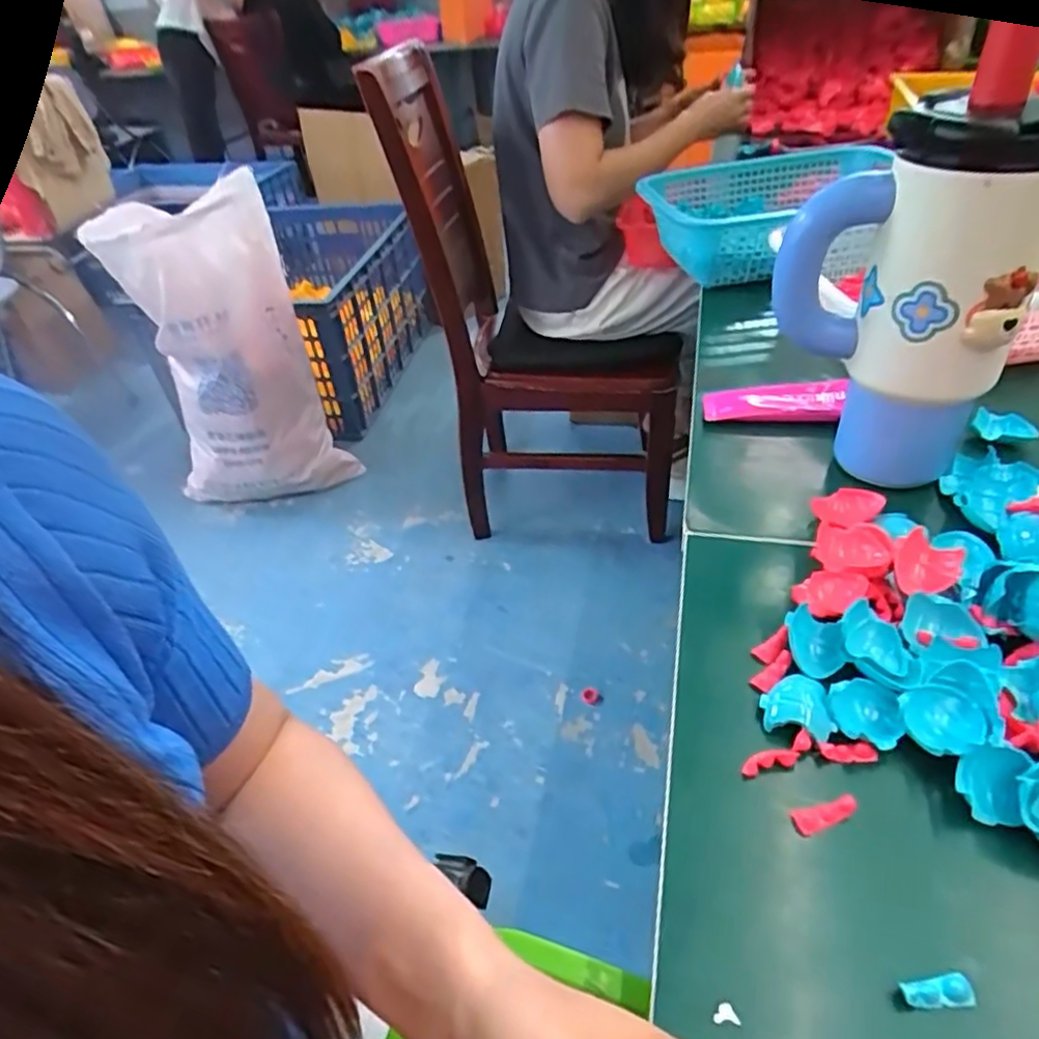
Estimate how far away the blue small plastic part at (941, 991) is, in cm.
26.7
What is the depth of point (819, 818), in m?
0.322
